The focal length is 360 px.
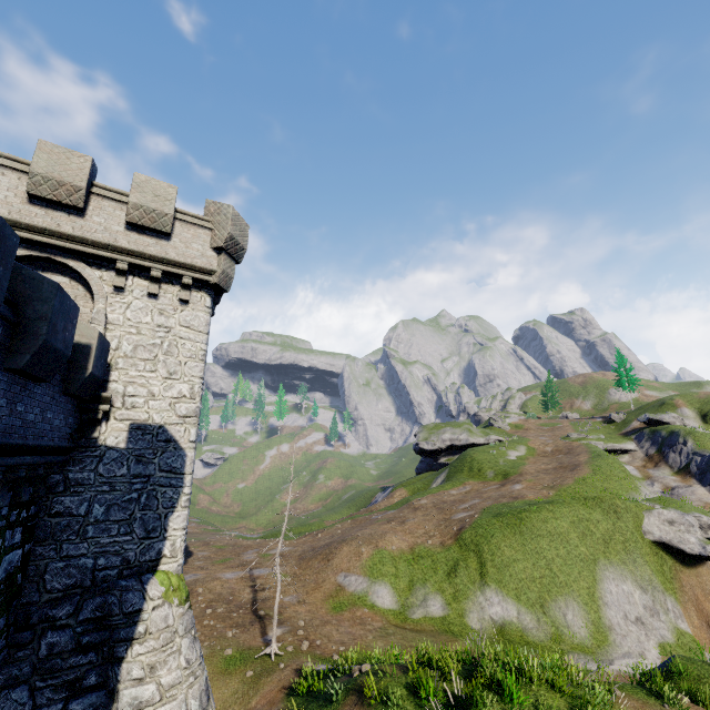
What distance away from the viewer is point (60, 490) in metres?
10.0

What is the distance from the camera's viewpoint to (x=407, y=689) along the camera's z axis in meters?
10.1

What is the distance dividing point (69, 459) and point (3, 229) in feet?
25.2

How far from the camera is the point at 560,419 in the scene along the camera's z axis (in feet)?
212

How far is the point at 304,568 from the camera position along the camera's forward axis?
80.9 feet

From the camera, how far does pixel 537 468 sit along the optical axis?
3666 cm

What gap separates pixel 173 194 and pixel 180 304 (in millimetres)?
3886

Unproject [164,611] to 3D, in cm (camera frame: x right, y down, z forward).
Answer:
(-538, 727, 1005)

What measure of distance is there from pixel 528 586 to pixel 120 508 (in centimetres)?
2192

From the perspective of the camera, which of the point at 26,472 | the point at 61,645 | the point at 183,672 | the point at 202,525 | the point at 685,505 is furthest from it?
the point at 202,525

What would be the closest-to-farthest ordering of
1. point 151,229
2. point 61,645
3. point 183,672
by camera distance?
point 61,645 < point 183,672 < point 151,229

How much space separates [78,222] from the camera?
11.3m

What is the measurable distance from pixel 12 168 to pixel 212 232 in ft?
18.8

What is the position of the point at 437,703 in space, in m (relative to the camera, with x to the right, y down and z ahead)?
(2.02, 8.54, 8.69)

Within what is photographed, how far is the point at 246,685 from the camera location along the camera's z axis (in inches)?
543

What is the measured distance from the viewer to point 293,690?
1284cm

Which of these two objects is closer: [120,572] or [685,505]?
[120,572]

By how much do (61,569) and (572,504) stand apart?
27.5m

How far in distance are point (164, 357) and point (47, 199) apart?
19.0ft

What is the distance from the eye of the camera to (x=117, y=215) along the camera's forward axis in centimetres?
1198

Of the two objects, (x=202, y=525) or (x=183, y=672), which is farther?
(x=202, y=525)

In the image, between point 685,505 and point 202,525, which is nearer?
point 685,505

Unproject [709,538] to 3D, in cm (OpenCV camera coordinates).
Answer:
(2240, 1160, 2244)
